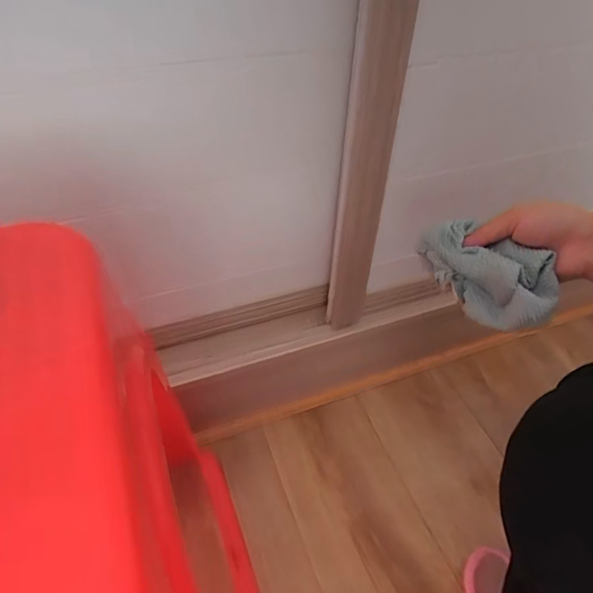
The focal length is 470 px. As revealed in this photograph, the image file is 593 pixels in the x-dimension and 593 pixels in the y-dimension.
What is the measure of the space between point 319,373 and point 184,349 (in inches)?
8.04

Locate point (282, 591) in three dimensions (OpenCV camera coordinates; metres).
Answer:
(-0.018, 0.368, 0.584)

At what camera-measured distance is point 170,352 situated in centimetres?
63.3

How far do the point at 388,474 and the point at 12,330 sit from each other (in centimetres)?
59.2

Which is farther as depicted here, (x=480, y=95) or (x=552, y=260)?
(x=480, y=95)

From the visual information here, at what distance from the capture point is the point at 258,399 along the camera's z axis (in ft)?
2.297

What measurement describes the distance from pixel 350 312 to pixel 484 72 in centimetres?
34.1

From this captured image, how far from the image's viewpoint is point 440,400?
806 millimetres

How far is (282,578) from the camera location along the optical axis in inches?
23.46

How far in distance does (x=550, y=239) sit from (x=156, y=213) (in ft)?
1.251

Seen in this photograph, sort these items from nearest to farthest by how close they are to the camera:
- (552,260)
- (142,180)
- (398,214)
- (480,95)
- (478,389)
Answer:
1. (552,260)
2. (142,180)
3. (480,95)
4. (398,214)
5. (478,389)

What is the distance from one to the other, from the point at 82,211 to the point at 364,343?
0.424 meters

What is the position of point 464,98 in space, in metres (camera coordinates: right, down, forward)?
(0.188, -0.221, 0.524)

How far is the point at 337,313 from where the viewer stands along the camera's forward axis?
26.39 inches

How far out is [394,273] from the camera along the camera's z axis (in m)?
0.669

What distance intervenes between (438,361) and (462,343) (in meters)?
0.057

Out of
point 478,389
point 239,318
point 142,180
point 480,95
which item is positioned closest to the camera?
point 142,180

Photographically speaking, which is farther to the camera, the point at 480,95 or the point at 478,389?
the point at 478,389

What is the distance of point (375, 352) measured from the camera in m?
0.735

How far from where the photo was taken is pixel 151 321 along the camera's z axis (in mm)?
597

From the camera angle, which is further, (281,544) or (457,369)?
(457,369)

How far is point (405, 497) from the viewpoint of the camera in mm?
675

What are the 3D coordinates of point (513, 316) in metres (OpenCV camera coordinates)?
(0.191, 0.018, 0.412)
